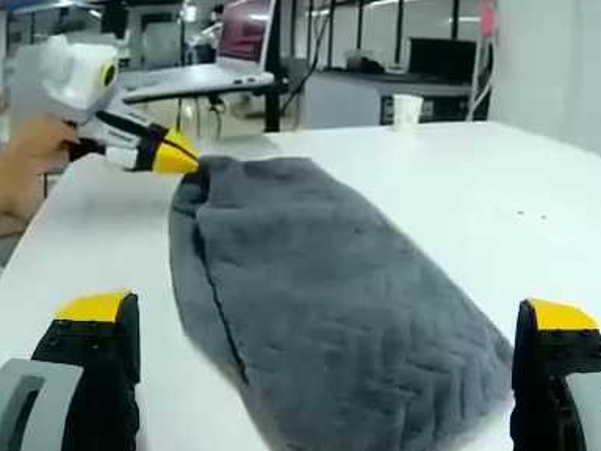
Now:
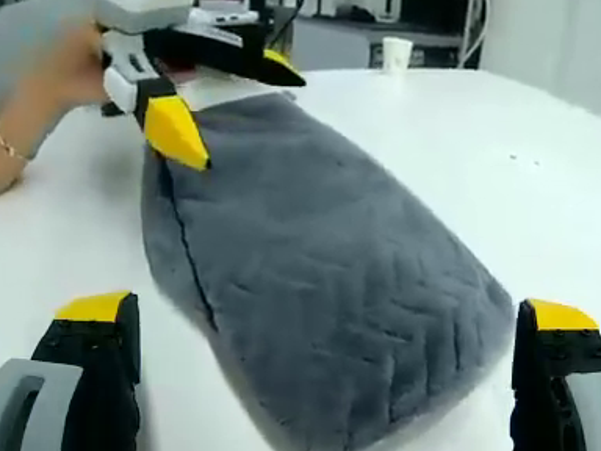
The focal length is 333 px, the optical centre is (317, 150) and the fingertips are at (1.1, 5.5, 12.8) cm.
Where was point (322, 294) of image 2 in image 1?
[346, 355]
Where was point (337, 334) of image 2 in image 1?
[357, 389]
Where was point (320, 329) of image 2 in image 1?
[342, 385]
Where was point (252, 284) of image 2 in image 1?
[282, 344]
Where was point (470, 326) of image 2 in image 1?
[476, 383]
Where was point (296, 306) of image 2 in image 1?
[322, 365]
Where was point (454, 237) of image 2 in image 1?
[467, 300]
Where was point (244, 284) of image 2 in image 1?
[275, 344]
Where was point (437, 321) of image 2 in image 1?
[446, 378]
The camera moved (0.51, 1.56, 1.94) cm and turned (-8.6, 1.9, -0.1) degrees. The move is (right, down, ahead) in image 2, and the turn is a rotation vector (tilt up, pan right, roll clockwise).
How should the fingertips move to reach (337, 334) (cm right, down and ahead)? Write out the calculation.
In image 1: (357, 389)
Lens distortion: too large to triangulate
Depth by eye ≈ 13.9 cm
Right of the camera ≈ 0.9 cm
Down from the camera ≈ 8.6 cm
From the fingertips = (right, down, depth) - fingertips = (0.9, 8.6, 13.9) - (1.1, 5.5, 12.8) = (-0.2, 3.1, 1.1) cm
Between the fingers? no
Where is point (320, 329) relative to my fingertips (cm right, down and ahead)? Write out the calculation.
In image 1: (342, 385)
Lens distortion: too large to triangulate
Depth by eye ≈ 14.2 cm
Right of the camera ≈ 0.1 cm
Down from the camera ≈ 8.5 cm
From the fingertips = (right, down, depth) - fingertips = (0.1, 8.5, 14.2) - (1.1, 5.5, 12.8) = (-1.0, 3.0, 1.4) cm
Between the fingers? no
